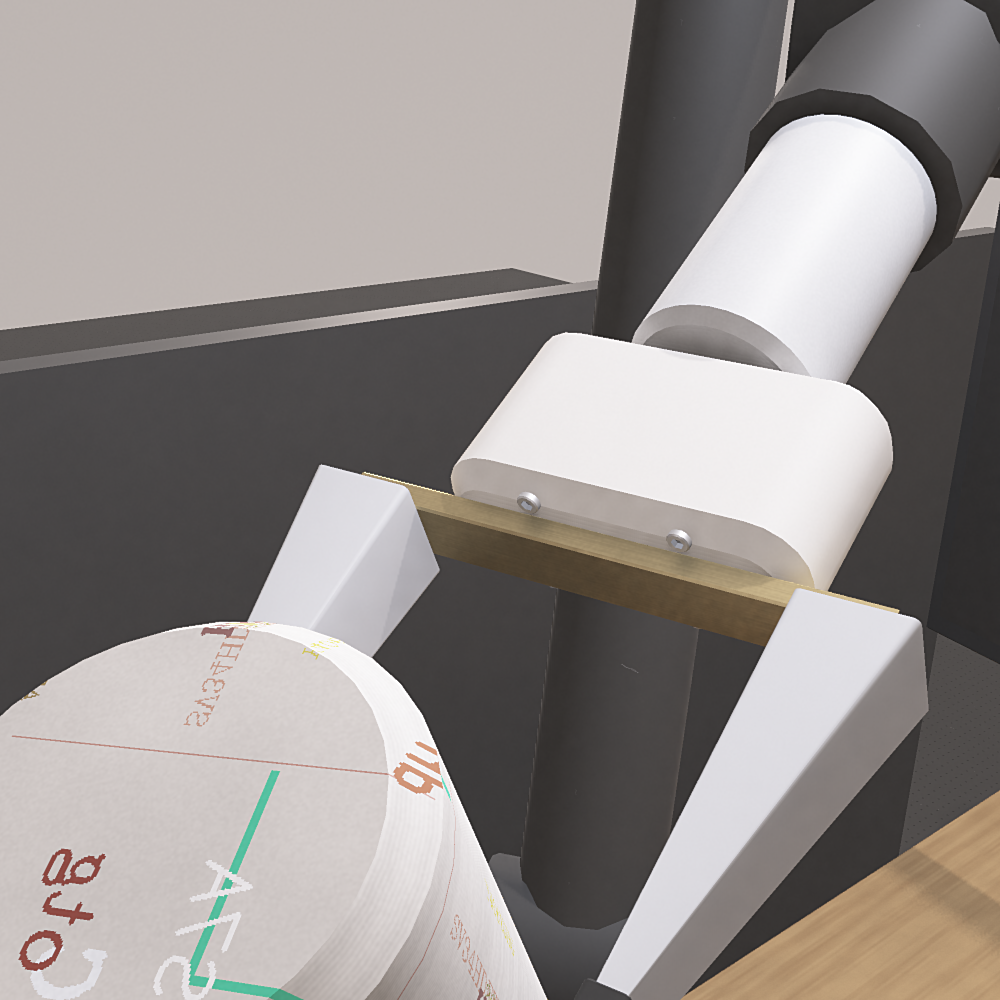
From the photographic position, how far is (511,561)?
0.34 meters

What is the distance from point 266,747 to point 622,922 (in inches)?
16.00

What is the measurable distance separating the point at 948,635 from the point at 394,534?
2.421ft

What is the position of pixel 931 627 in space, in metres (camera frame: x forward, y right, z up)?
(1.016, 0.272, -0.080)

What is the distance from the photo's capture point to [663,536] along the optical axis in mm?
313

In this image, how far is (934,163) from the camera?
37.7cm

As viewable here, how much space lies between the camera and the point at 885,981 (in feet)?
2.98

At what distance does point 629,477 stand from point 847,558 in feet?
3.61

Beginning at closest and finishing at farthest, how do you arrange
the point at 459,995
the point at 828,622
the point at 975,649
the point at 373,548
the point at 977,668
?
the point at 459,995
the point at 828,622
the point at 373,548
the point at 975,649
the point at 977,668

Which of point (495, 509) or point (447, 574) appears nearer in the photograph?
point (495, 509)

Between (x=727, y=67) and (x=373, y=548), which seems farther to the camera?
(x=727, y=67)

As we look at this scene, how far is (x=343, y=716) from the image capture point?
0.23 meters

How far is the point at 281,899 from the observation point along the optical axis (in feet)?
0.68

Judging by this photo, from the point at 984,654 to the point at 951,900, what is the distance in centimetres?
15.4

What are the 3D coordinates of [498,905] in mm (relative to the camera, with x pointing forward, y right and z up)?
(244, 0, -61)

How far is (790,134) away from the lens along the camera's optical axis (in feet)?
1.25

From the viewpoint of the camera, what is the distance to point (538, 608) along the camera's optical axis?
108.7 centimetres

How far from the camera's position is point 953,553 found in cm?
99.3

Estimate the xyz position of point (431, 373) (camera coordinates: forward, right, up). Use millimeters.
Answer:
(950, -40, 74)

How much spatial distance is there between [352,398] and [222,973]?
0.72m

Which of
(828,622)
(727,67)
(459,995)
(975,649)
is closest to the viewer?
(459,995)

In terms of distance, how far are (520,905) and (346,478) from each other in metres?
0.31
